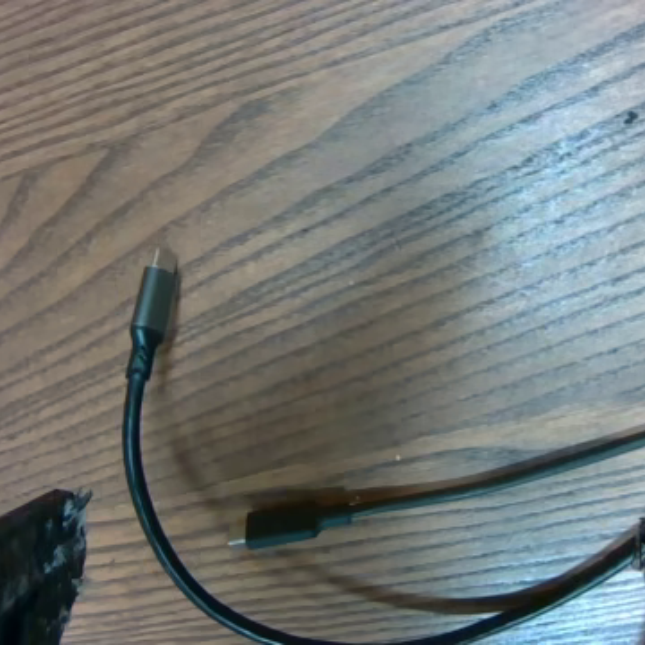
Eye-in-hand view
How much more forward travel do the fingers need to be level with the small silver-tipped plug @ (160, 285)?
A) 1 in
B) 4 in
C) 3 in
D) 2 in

B

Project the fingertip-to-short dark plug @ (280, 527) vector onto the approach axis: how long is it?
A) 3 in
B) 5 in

A

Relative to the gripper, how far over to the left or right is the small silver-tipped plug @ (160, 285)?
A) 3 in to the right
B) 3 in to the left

B

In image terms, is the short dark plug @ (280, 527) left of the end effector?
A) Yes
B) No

A

